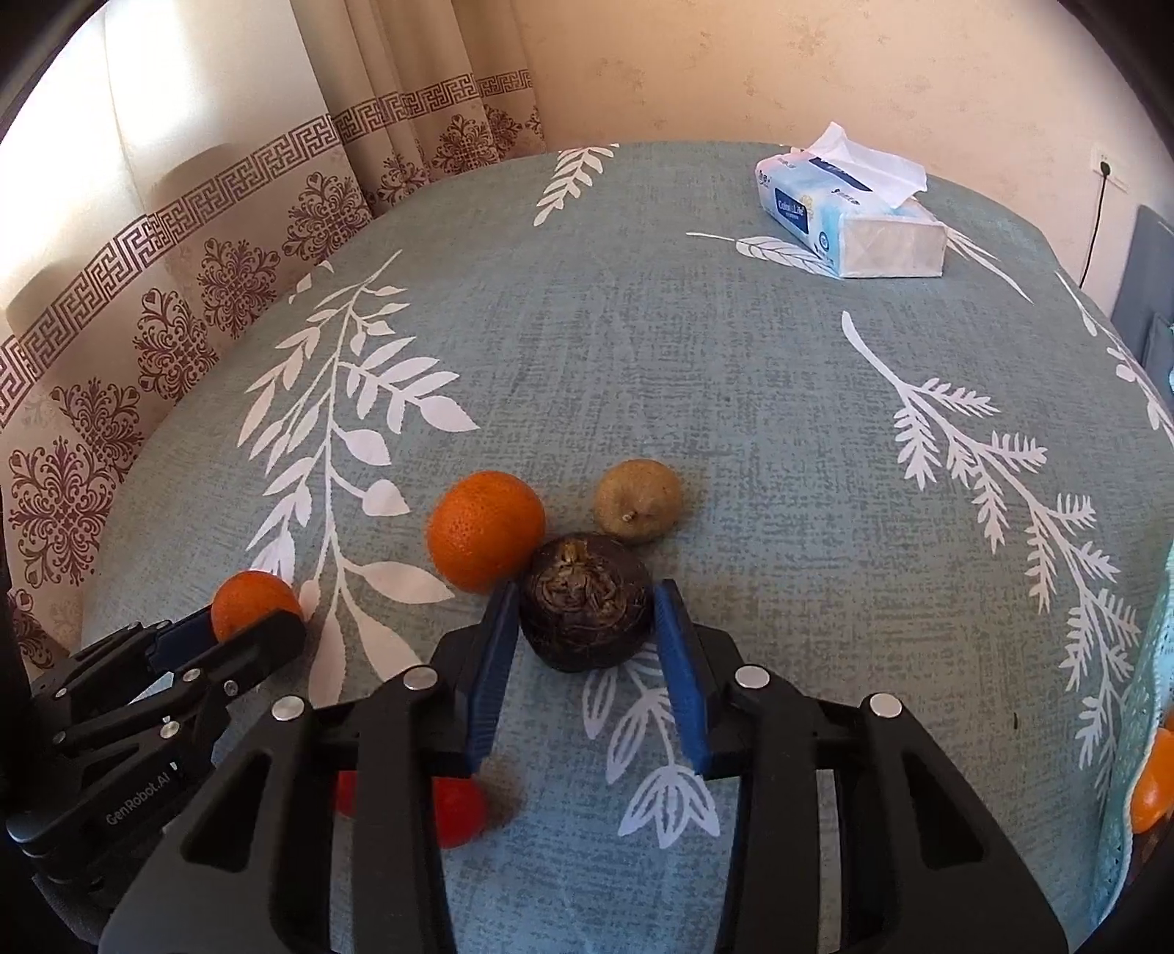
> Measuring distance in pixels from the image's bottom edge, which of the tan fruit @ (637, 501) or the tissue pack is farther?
the tissue pack
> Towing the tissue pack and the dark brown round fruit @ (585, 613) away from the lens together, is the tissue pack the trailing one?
no
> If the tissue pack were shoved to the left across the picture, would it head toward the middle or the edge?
the middle
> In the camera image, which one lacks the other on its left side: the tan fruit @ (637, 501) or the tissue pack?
the tan fruit
